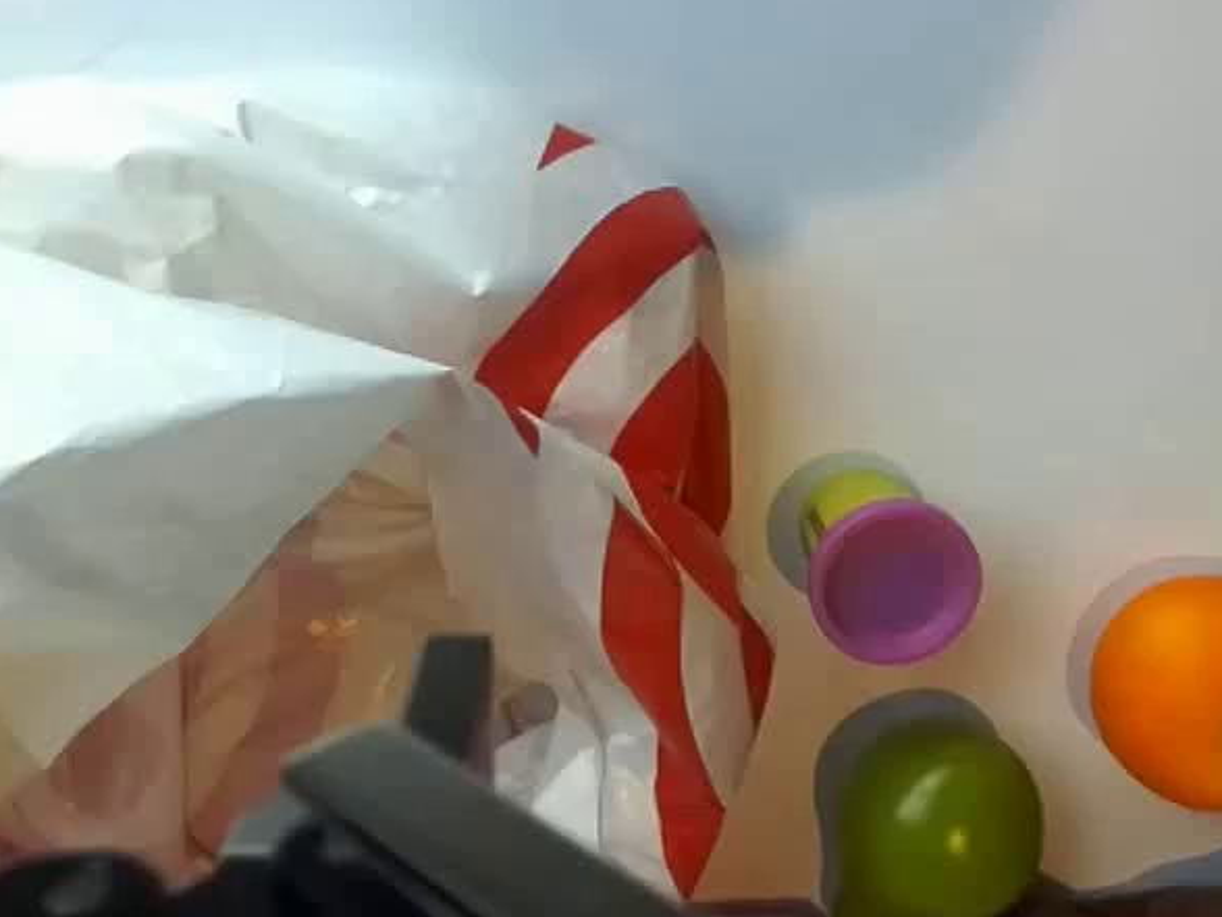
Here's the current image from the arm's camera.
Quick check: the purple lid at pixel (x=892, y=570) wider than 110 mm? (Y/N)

N

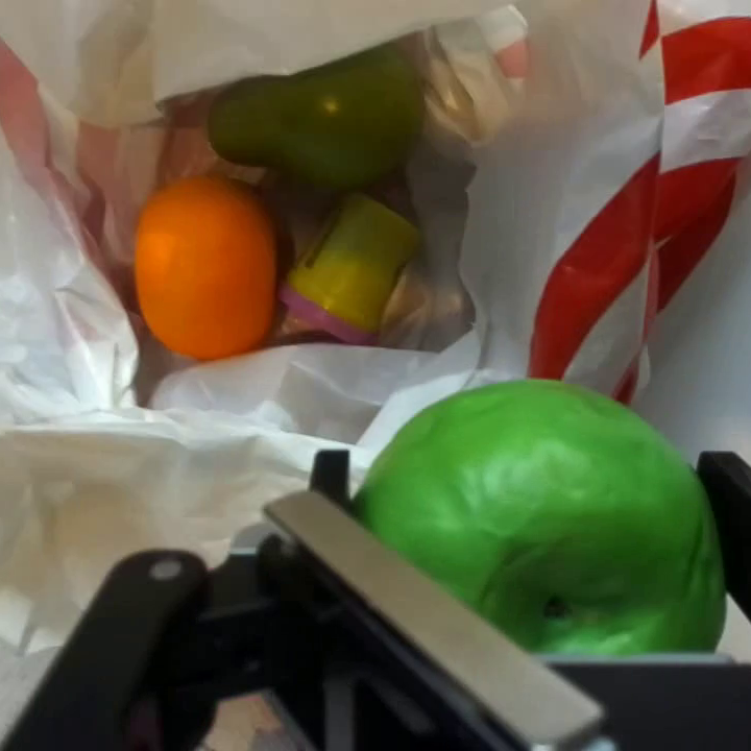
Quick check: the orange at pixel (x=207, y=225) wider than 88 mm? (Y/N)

N

